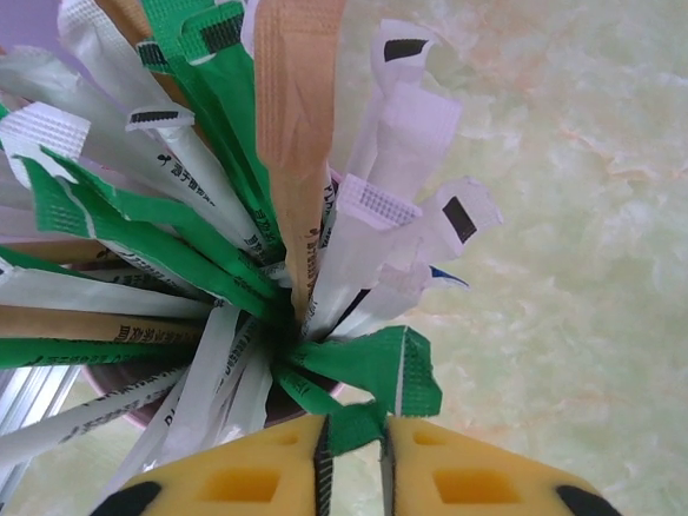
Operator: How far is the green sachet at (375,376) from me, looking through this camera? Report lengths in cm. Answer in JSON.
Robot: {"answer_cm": 8.7}
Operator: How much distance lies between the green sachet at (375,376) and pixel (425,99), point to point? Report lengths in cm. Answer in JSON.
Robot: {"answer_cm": 5.8}
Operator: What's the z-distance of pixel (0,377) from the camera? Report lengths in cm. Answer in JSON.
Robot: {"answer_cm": 33.3}
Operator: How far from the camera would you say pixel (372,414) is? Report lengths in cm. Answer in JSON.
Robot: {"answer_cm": 8.7}
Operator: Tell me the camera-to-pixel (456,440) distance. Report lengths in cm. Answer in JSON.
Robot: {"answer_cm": 7.6}
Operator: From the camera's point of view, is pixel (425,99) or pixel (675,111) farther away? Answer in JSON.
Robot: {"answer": "pixel (675,111)"}
